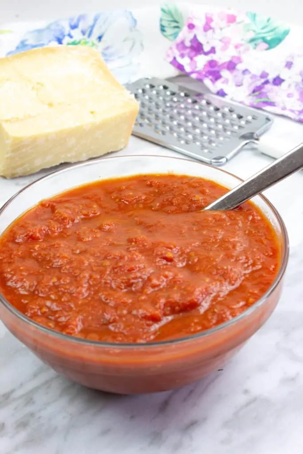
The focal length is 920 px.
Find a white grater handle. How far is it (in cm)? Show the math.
Pixel: (273, 147)
Edges: (258, 145), (288, 149)
Size in pixels = sqrt((288 - 258)^2 + (149 - 145)^2) = 30 px
True size: about 2.4 cm
Depth = focal length * true size / size in pixels = 920 * 2.4 / 30 = 73.6 cm
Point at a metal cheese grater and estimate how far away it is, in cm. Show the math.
Pixel: (194, 121)
Edges: (126, 87), (257, 138)
Size in pixels = sqrt((257 - 126)^2 + (138 - 87)^2) = 141 px
True size: about 11.8 cm
Depth = focal length * true size / size in pixels = 920 * 11.8 / 141 = 77.0 cm
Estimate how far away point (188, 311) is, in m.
0.515
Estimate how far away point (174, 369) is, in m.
0.505
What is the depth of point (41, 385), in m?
0.558
